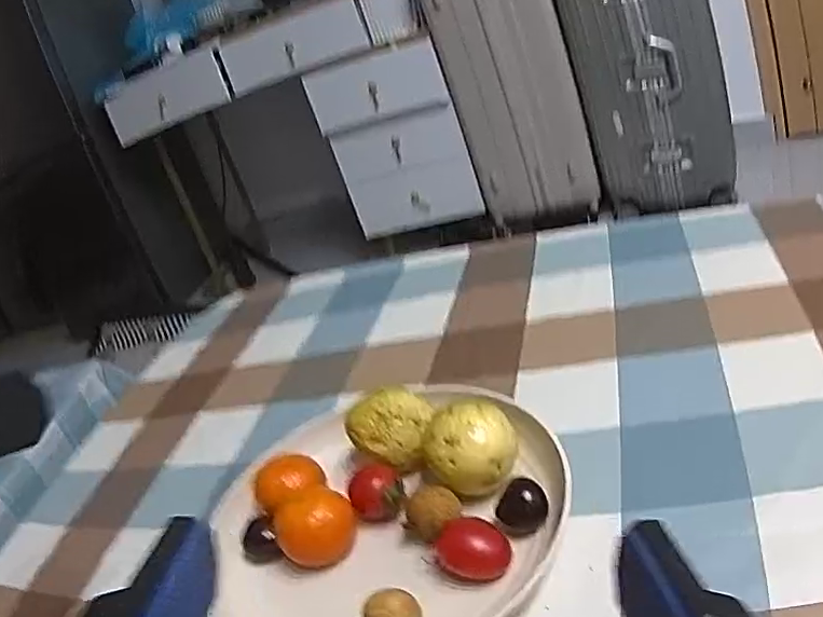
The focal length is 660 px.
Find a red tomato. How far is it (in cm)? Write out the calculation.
Location: (471, 547)
Edge pixels: (440, 533), (507, 566)
Span in pixels = sqrt((507 - 440)**2 + (566 - 533)**2) = 75 px
Actual span ~ 3.4 cm
Distance from the camera = focal length * actual span / span in pixels = 660 * 3.4 / 75 = 29.9 cm
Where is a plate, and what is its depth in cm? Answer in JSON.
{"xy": [279, 616], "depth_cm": 31.5}
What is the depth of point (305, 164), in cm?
218.8
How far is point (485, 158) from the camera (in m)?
1.584
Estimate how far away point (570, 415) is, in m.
0.380
